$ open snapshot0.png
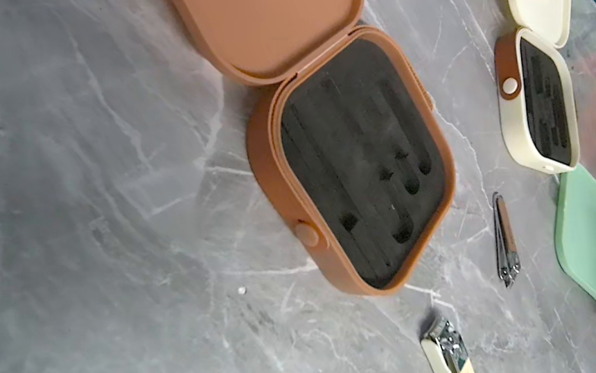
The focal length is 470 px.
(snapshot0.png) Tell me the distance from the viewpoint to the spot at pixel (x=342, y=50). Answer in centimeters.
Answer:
22.6
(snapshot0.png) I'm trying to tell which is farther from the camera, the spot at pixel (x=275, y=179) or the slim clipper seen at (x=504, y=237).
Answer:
slim clipper seen at (x=504, y=237)
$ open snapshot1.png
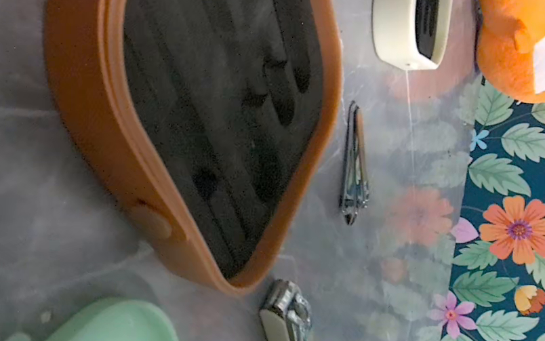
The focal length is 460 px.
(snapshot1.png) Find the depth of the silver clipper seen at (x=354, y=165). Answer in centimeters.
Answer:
27.6
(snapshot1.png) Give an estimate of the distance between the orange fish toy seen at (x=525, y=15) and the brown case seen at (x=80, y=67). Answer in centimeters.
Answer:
56.3
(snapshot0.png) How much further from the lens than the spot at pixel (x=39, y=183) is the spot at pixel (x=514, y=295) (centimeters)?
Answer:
15.8
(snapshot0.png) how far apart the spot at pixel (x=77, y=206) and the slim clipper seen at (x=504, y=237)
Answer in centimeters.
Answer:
26.4
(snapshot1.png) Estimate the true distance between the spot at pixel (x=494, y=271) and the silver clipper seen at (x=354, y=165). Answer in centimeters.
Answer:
55.4
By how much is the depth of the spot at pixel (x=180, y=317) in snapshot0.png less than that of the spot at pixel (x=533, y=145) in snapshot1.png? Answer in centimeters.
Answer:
56.6
